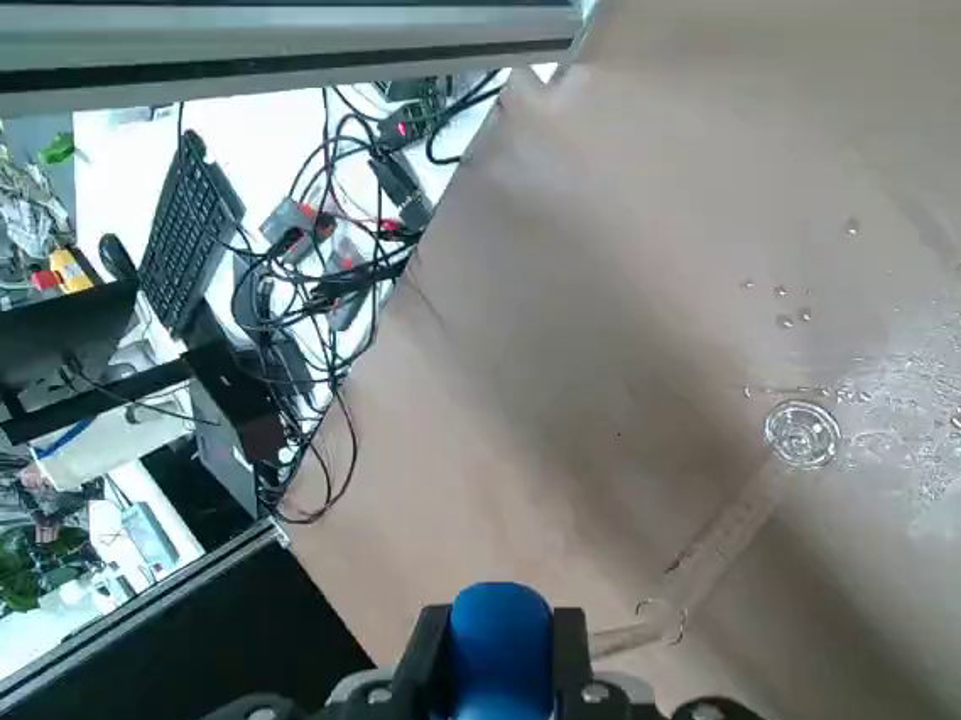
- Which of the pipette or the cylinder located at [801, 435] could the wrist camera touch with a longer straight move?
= the cylinder
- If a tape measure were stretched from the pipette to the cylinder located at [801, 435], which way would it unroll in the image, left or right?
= right
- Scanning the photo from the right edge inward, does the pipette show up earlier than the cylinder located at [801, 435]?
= no
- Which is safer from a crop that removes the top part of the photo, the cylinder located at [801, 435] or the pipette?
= the pipette
